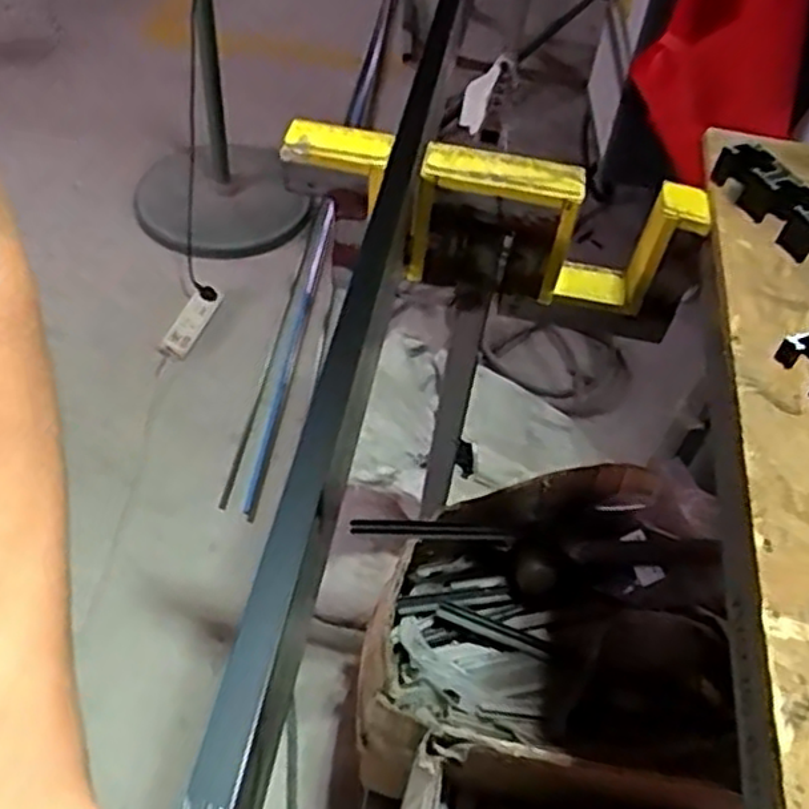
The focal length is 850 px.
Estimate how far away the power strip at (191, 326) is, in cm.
176.4
